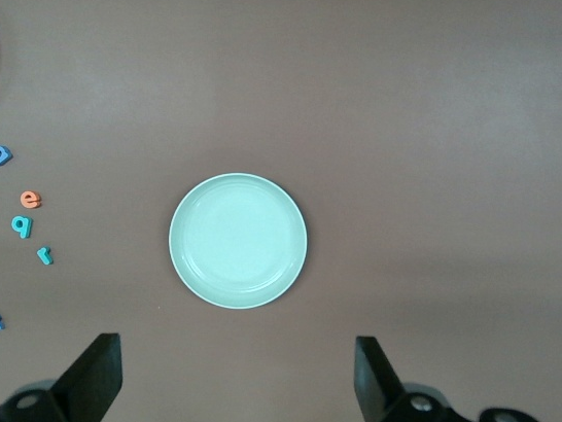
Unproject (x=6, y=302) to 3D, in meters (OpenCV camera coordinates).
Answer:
(-0.433, 0.144, 0.613)

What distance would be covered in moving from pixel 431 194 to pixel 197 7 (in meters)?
0.431

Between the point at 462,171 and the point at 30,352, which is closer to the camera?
the point at 462,171

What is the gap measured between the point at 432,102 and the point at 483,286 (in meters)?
0.284

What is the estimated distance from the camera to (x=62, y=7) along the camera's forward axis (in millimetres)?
552

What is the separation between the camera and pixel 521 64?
56.2 cm

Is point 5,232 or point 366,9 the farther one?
point 5,232

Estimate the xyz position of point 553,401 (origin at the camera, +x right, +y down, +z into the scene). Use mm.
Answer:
(417, 293, 628)

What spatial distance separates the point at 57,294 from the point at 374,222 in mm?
501

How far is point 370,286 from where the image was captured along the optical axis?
606mm

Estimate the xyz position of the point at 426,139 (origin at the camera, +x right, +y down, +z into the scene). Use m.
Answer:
(0.209, -0.103, 0.576)

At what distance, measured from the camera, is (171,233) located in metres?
0.569

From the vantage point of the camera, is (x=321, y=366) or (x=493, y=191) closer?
(x=493, y=191)

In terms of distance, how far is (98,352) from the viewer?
0.131m

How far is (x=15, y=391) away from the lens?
0.633m

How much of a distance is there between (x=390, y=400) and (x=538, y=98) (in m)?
0.603

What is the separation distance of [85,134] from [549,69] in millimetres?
673

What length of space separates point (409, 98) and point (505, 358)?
42.1 centimetres

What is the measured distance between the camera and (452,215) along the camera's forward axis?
0.591m

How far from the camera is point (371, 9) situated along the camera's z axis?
552 mm

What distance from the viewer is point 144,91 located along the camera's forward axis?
1.863ft
